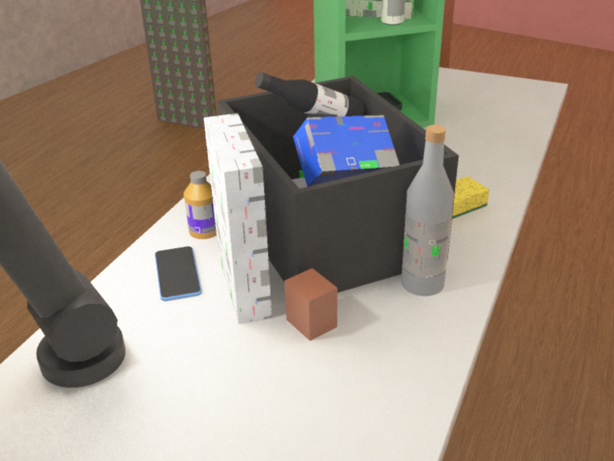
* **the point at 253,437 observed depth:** 100 centimetres
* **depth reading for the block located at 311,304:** 113 centimetres
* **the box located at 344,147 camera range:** 123 centimetres
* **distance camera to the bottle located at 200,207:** 138 centimetres
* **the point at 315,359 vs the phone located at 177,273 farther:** the phone located at 177,273
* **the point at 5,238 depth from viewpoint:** 93 centimetres
